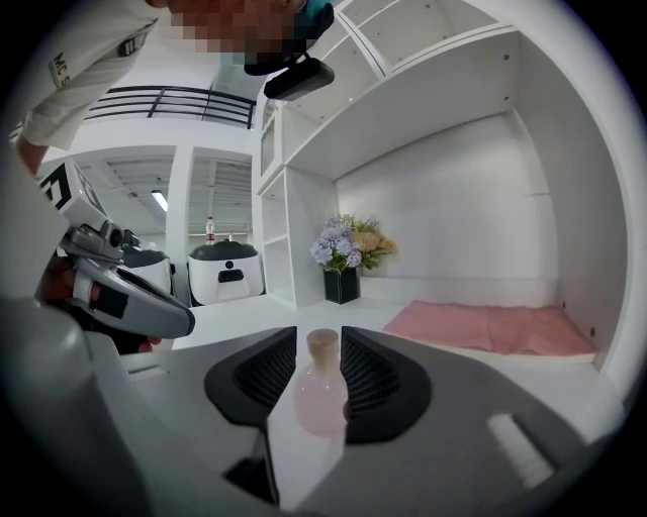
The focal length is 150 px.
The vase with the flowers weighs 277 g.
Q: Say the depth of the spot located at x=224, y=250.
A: approximately 92 centimeters
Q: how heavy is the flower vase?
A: The flower vase weighs 277 g.
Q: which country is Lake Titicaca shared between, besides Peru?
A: Lake Titicaca is shared between Peru and Bolivia.
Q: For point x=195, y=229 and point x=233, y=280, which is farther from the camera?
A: point x=195, y=229
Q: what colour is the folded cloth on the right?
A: Pink
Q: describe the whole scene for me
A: A gripper with black ribbed jaws is at a small bottle, in front of a white shelving unit. Flowers in a dark vase and a folded cloth sit on the shelf surface. A person leans in at the upper left, with a second gripper-like device below them and a railing in the background.
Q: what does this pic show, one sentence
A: A wide-angle view from a gripper with a small bottle between its jaws, facing white shelves with a vase of flowers and a folded cloth.
